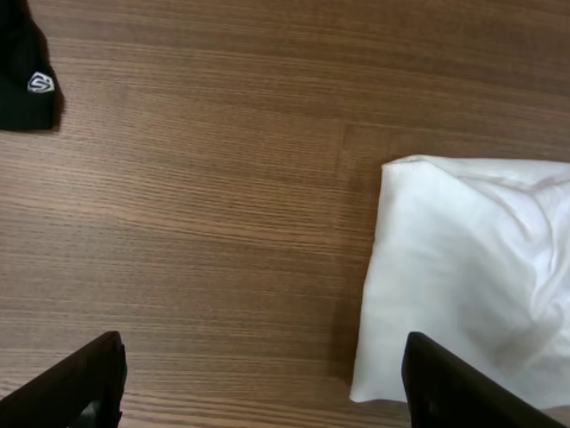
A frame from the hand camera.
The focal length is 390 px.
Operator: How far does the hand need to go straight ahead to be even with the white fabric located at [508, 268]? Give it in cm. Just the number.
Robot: 17.0
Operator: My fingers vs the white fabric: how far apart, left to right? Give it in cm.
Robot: 18.1 to the right
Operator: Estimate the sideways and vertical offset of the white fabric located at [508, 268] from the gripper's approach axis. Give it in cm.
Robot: 18.1 to the right, 9.0 down
